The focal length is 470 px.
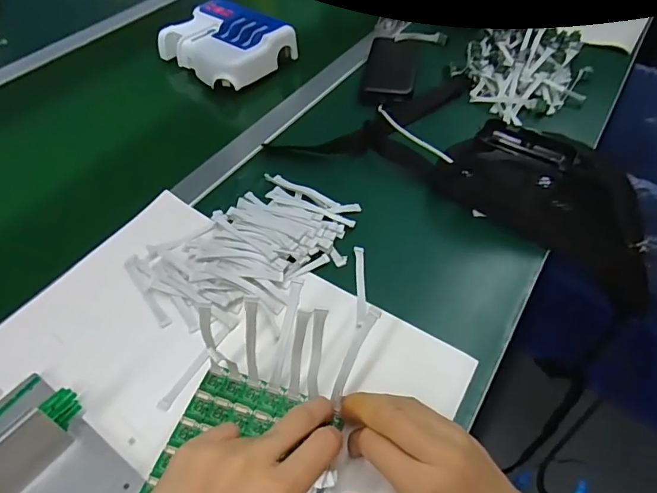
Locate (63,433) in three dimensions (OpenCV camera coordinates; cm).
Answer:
(-18.9, 13.3, 33.5)

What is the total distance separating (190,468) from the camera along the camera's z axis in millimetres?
263

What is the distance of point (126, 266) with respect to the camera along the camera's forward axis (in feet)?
1.494

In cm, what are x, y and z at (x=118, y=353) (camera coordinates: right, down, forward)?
(-18.1, 9.2, 40.3)

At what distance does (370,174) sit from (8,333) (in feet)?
1.321

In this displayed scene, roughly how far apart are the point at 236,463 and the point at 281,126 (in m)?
0.455

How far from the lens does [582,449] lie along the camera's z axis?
113.7cm

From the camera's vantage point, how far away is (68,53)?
0.807 m

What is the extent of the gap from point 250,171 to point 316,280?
0.613 feet

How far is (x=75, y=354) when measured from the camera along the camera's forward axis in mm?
401

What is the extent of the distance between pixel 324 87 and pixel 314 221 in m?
0.294

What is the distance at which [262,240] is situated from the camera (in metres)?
0.465

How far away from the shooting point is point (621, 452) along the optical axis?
1084mm

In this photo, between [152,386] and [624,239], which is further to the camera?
[624,239]

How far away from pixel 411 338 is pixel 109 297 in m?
0.278

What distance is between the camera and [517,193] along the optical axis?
0.500 meters

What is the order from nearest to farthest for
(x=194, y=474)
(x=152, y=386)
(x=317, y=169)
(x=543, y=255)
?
(x=194, y=474) → (x=152, y=386) → (x=543, y=255) → (x=317, y=169)

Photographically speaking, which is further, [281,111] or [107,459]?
[281,111]

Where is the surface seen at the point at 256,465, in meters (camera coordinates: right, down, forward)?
(-0.040, 0.121, 0.260)

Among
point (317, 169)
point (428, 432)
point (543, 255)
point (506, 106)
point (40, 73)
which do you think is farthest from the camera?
point (40, 73)

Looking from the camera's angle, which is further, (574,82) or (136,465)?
(574,82)

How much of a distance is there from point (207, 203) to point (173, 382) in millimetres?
211

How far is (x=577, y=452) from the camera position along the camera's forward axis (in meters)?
1.141
